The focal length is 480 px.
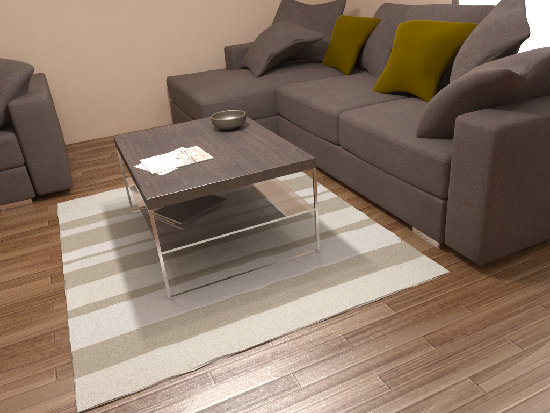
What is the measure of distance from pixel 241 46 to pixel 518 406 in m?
4.07

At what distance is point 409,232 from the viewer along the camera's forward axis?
2768 mm

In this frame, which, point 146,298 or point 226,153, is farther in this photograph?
point 226,153

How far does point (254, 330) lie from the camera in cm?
210

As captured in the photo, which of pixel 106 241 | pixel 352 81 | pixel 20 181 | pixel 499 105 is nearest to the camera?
pixel 499 105

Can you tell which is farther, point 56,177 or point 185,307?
point 56,177

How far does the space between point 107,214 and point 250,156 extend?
4.37 ft

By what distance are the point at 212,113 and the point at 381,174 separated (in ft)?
5.27

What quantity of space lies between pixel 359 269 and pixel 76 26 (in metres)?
3.70

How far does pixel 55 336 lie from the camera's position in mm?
2190

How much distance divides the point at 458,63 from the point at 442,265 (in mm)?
1202

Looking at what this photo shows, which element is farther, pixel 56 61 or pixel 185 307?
pixel 56 61

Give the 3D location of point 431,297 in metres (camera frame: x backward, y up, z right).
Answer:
(-2.22, -0.42, 0.73)

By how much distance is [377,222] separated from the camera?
2901 millimetres

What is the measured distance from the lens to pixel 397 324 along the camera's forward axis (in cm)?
208

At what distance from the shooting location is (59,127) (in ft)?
13.9

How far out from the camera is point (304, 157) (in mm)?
2415

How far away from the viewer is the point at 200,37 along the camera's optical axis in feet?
16.5

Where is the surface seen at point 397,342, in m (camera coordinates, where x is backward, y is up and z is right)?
(-1.98, -0.57, 0.51)

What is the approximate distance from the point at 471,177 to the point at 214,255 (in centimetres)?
141

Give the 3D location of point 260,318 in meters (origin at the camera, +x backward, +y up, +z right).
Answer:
(-2.18, -0.51, -0.07)

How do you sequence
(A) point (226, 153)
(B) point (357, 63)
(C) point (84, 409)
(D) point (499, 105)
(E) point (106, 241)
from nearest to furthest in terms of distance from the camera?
(C) point (84, 409), (D) point (499, 105), (A) point (226, 153), (E) point (106, 241), (B) point (357, 63)

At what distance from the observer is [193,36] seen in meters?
4.98
